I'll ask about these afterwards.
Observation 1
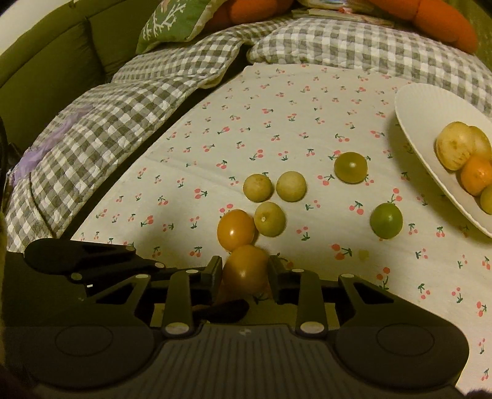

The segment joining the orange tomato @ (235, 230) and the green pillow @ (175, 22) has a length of 501 millimetres.
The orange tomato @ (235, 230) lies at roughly 172 millimetres from the camera.
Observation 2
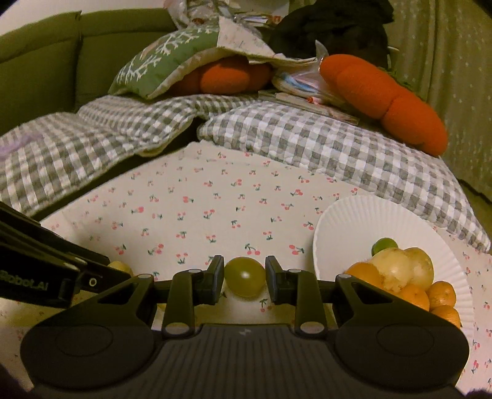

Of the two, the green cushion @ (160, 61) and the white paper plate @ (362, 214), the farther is the green cushion.
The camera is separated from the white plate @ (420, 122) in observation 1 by 174 millimetres.
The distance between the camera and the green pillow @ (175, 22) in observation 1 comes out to 369 millimetres.
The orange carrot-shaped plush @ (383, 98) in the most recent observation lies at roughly 338 millimetres from the camera.
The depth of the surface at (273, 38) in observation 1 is 343 millimetres.
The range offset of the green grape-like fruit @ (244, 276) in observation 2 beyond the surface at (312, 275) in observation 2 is 49 millimetres.
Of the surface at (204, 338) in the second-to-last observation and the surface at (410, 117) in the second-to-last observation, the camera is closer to the surface at (204, 338) in the second-to-last observation.
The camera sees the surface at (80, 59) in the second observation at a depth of 512 millimetres.
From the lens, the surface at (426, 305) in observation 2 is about 130 millimetres away.
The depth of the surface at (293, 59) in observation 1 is 352 millimetres.
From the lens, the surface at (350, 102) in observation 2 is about 393 millimetres away.
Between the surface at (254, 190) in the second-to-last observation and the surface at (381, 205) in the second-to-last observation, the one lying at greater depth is the surface at (254, 190) in the second-to-last observation.
